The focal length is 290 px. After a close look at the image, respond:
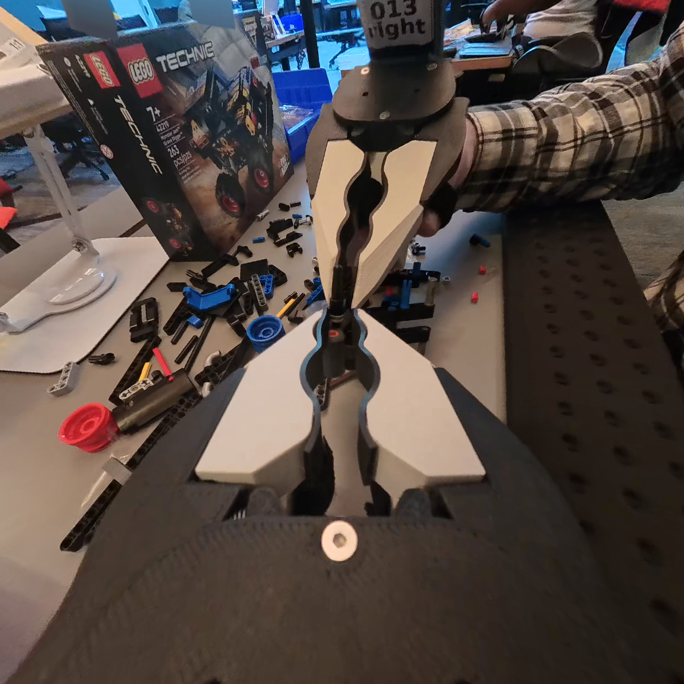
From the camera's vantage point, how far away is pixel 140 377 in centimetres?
24.3

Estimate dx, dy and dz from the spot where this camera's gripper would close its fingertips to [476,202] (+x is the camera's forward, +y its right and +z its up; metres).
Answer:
(0.123, 0.129, 0.118)

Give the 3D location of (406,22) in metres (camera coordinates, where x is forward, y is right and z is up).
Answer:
(0.155, 0.035, 0.172)

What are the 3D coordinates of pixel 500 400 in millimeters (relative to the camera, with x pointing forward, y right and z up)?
(200, 111, -41)

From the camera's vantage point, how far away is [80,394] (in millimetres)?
244

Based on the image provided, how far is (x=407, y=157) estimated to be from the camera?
0.516 ft

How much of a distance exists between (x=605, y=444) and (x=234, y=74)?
0.486 m

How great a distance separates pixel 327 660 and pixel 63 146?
430.5 centimetres

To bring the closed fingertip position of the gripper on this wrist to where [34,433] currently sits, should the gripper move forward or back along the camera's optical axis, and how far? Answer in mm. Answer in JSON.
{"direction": "forward", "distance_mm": 74}

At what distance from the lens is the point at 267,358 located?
3.89 inches

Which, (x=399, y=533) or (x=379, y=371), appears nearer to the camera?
(x=399, y=533)

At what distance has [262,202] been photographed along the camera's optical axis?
420 mm

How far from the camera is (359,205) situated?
18.1 centimetres

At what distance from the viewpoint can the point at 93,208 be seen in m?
0.507

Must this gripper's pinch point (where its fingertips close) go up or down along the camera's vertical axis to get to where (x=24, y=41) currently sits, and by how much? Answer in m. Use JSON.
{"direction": "up", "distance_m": 0.253}

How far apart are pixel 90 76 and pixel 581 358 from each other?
1.384ft

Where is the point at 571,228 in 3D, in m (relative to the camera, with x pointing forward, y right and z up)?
(0.285, 0.228, 0.113)

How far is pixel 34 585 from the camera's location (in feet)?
0.529

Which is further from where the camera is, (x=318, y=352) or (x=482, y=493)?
(x=318, y=352)

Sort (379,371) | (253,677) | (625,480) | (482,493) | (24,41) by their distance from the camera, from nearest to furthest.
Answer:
(253,677), (482,493), (379,371), (625,480), (24,41)

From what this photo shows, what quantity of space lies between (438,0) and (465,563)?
0.759 ft

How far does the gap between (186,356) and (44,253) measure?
1.188 feet

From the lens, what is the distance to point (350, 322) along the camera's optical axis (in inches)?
5.65

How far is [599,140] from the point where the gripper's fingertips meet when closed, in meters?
0.286

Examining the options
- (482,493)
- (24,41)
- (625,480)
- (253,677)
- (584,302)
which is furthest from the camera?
(24,41)

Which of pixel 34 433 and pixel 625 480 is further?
pixel 34 433

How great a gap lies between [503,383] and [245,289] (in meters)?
0.253
